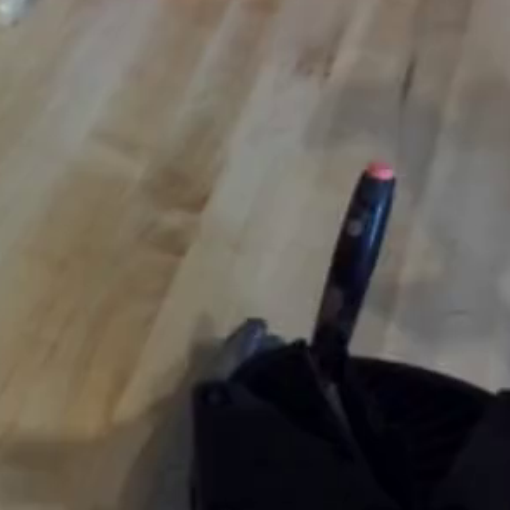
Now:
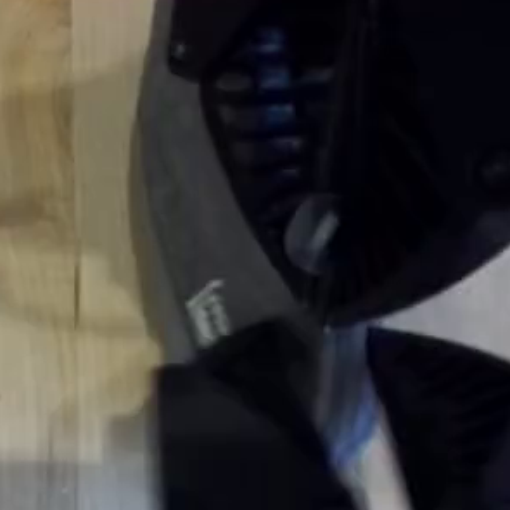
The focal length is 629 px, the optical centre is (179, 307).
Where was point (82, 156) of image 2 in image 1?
[121, 426]
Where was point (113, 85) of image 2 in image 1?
[175, 367]
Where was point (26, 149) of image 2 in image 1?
[79, 402]
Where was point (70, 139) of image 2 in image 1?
[118, 405]
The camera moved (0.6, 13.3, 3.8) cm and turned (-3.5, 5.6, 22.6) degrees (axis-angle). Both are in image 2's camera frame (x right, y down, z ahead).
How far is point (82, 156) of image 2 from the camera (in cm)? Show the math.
Same point in image 1: (121, 426)
Lens distortion: small
Corrected for the turn = (121, 426) rotated by (3.5, -5.6, -22.6) degrees = (104, 414)
Shift in y = 414 − 156 = 258 px
Pixels from centre = 414 − 307 = 107 px
Depth = (focal length × move down − pixels from centre × move ahead) / shift = (629 × 13.3 − 107 × 3.8) / 258 = (8365.7 − 406.6) / 258 = 7959.1 / 258 = 30.8 cm
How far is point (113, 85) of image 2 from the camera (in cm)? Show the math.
Same point in image 1: (175, 367)
Lens distortion: small
Corrected for the turn = (175, 367) rotated by (3.5, -5.6, -22.6) degrees = (131, 338)
Shift in y = 338 − 85 = 253 px
Pixels from centre = 338 − 307 = 31 px
Depth = (focal length × move down − pixels from centre × move ahead) / shift = (629 × 13.3 − 31 × 3.8) / 253 = (8365.7 − 117.8) / 253 = 8247.9 / 253 = 32.6 cm
